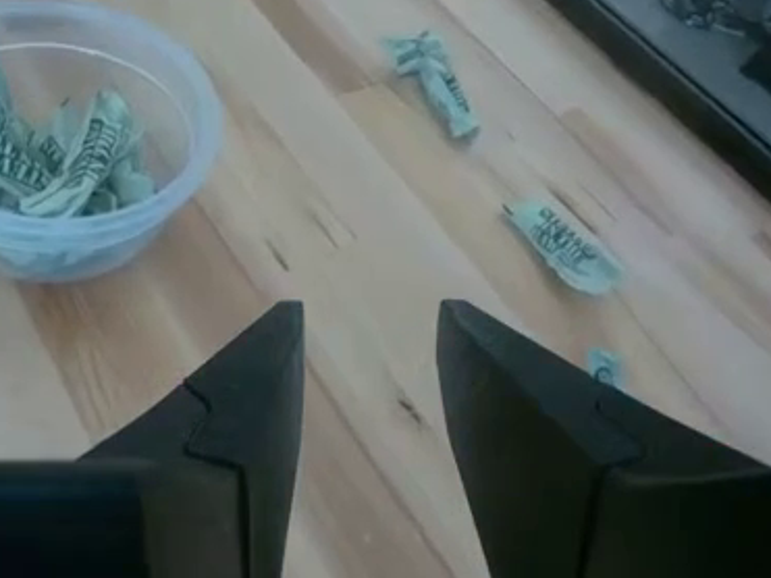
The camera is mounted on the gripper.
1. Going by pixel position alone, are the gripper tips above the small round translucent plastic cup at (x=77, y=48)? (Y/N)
N.
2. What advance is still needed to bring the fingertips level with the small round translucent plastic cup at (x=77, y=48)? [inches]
6.5 inches.
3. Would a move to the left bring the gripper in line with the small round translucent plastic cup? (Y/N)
Y.
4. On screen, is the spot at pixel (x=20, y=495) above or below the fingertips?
Below.
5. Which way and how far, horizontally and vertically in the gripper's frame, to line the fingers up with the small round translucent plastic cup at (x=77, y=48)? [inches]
3.9 inches left, 0.9 inches up.
